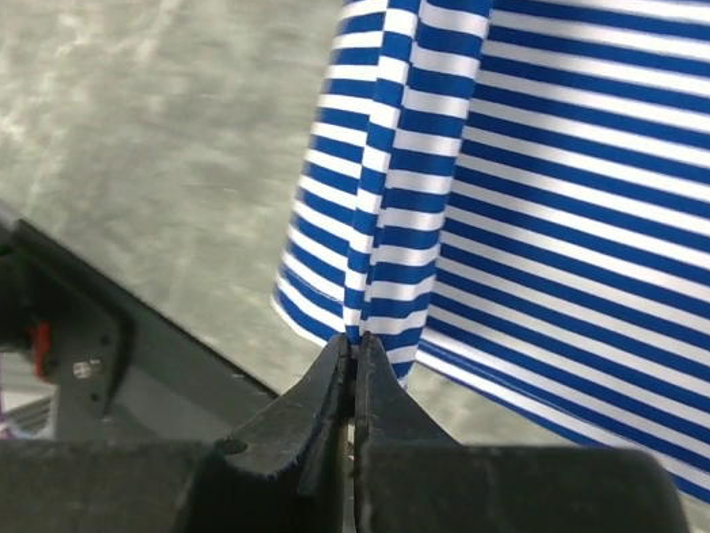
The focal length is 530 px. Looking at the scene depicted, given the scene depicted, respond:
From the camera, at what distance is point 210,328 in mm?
275

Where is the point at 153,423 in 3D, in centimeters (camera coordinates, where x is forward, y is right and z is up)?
(30.6, -11.6, -9.0)

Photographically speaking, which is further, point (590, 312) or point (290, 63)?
point (290, 63)

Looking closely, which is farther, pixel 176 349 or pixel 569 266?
pixel 176 349

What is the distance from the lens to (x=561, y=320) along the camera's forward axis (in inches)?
7.27

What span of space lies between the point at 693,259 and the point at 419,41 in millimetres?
108

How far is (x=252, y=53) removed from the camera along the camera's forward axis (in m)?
0.236

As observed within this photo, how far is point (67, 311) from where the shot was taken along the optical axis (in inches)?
12.46

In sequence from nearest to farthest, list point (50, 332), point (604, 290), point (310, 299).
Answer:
point (604, 290) < point (310, 299) < point (50, 332)

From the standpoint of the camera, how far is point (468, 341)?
0.202m

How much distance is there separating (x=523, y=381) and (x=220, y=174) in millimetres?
165

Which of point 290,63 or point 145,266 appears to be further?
point 145,266

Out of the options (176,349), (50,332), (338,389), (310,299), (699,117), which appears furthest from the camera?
(50,332)

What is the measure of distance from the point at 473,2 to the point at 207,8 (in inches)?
5.41

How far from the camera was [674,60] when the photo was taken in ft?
0.516

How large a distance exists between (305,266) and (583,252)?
0.329ft

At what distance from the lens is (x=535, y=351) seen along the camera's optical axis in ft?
0.624

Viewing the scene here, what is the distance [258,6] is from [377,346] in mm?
169

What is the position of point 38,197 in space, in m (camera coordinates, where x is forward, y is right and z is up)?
(0.332, -0.193, 0.042)

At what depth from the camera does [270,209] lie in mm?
244

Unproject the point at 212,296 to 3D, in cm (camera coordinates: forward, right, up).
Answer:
(27.1, -7.2, -1.5)

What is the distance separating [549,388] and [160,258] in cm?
20.4

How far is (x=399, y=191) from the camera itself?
0.532ft
